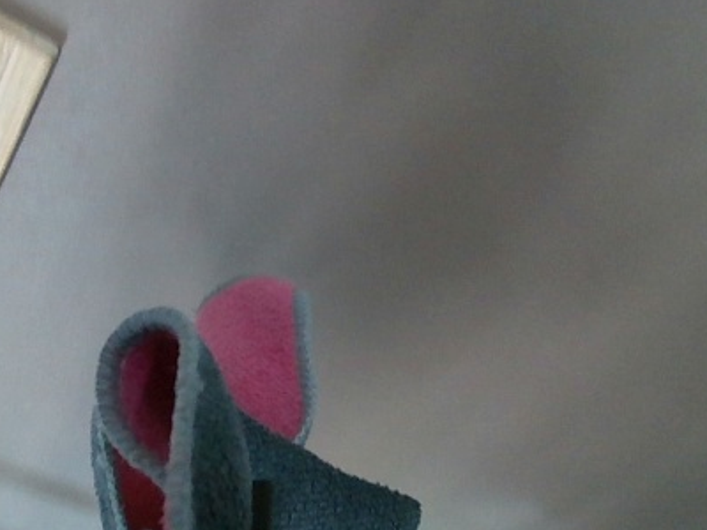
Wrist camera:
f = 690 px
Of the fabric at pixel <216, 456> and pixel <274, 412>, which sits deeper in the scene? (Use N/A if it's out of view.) Pixel <274, 412> is further.
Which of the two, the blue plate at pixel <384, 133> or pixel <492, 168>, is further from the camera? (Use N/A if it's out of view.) N/A
